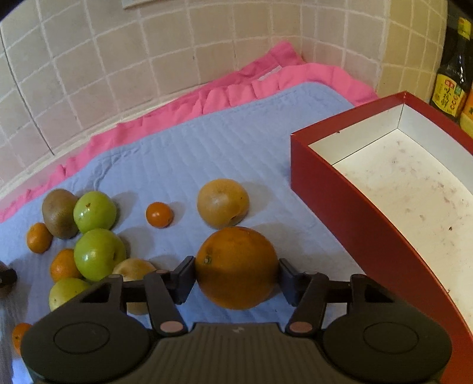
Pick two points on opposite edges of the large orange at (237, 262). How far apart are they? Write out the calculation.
Physical size ≈ 5.1 cm
Edge pixels: (237, 226), (237, 310)
Apparent size = 310 − 226 = 84 px
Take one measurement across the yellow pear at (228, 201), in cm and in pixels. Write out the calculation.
Physical size ≈ 4.5 cm
Edge pixels: (197, 209), (248, 196)
Apparent size = √((248 − 197)² + (209 − 196)²) = 53 px
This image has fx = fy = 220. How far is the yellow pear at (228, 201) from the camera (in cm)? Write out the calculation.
Distance from the camera = focal length × physical size / apparent size = 220 × 4.5 / 53 = 18.7 cm
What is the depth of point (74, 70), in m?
0.221
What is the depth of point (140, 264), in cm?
15.2
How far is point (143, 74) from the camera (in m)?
0.289
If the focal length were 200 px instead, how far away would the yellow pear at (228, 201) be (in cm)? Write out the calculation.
Distance from the camera = focal length × physical size / apparent size = 200 × 4.5 / 53 = 17.0 cm
